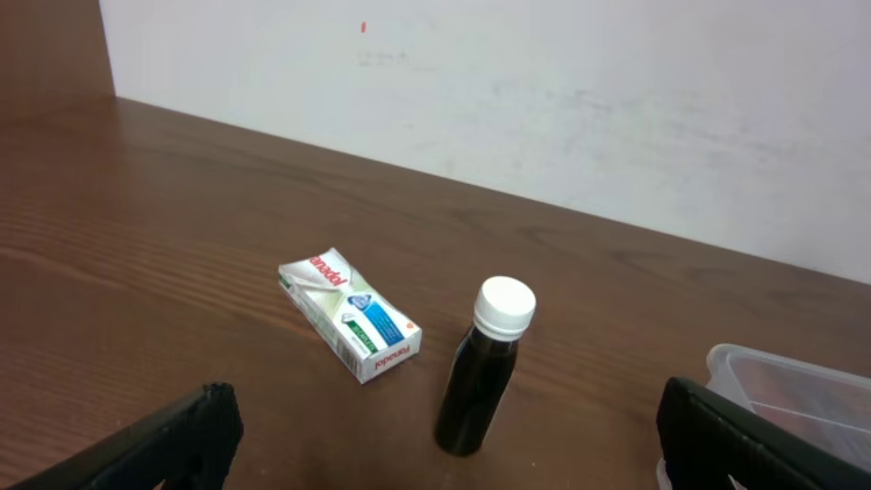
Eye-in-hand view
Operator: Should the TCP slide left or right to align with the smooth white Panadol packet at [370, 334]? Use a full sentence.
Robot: Relative to the end effector, the smooth white Panadol packet at [370, 334] falls on the left.
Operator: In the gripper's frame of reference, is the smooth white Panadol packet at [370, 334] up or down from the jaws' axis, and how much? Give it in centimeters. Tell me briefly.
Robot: Go 11.0 cm down.
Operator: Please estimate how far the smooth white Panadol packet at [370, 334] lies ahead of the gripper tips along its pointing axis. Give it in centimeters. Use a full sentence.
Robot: Measured along the approach axis, the fingertips are short of the smooth white Panadol packet at [370, 334] by 16.8 cm.
